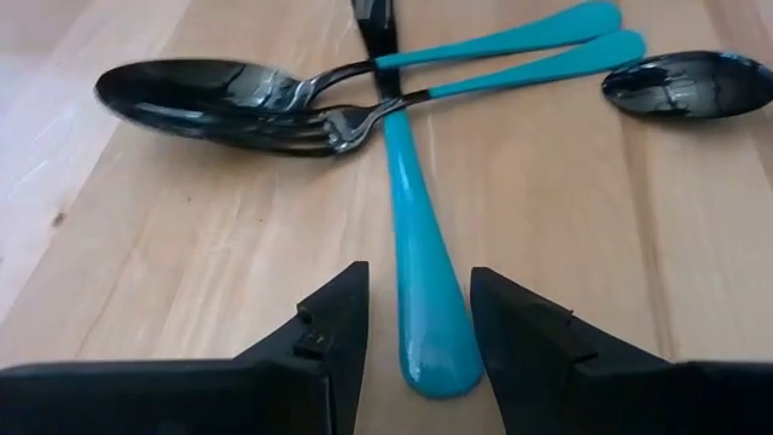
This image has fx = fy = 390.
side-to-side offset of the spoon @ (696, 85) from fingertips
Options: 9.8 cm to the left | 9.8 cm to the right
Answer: 9.8 cm to the right
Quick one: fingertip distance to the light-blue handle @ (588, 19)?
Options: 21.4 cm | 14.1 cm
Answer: 14.1 cm
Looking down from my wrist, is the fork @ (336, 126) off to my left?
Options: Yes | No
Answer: Yes
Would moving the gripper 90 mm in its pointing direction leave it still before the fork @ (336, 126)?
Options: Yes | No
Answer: No
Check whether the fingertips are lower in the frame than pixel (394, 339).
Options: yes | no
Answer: no
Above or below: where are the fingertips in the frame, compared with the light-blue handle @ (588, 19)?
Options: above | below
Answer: below
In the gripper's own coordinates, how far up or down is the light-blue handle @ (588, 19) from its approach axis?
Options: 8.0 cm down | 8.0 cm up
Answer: 8.0 cm up
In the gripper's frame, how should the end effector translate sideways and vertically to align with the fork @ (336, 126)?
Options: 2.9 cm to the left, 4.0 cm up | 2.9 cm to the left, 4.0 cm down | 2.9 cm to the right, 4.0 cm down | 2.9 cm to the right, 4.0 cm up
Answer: 2.9 cm to the left, 4.0 cm up
